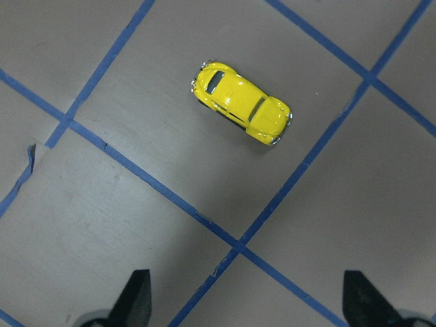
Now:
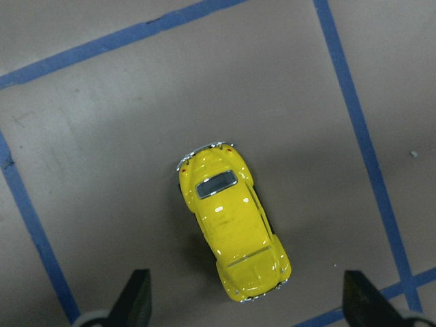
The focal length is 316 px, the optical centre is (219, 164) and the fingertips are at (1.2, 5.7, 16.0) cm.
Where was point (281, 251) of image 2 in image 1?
[276, 100]
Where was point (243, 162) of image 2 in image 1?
[224, 65]
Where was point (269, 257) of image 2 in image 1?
[271, 105]
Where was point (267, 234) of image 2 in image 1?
[260, 93]
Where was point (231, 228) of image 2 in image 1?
[235, 97]
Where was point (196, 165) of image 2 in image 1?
[199, 82]
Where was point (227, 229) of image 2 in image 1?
[233, 99]
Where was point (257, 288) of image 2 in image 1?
[277, 129]
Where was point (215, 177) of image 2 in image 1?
[212, 79]
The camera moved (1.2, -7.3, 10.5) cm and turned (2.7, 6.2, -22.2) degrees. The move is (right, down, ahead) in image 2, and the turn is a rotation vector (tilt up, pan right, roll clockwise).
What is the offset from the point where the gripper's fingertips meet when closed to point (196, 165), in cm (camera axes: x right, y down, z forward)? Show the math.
Same point in image 1: (199, 82)
Lens distortion: small
Without the rotation = (199, 82) rotated by (-2.7, -6.2, 22.2) degrees = (195, 89)
Disparity in y = 89 - 165 = -76 px
Pixels from centre = 89 - 164 = -75 px
Depth = (focal length · move down - pixels from centre · move ahead) / disparity = (316 · (-7.3) - (-75) · 10.5) / (-76) = (-2306.8 - (-787.5)) / (-76) = -1519.3 / (-76) = 20.0 cm
Right of the camera = (x - centre x) · depth / focal length = (196 - 219) · 20.0 / 316 = -1.5 cm
Down from the camera = (y - centre y) · depth / focal length = (165 - 164) · 20.0 / 316 = 0.1 cm
Offset = (right, down, depth) - fingertips = (-1.5, 0.1, 20.0) - (1.2, 5.7, 16.0) = (-2.7, -5.6, 4.0) cm
Between the fingers? no
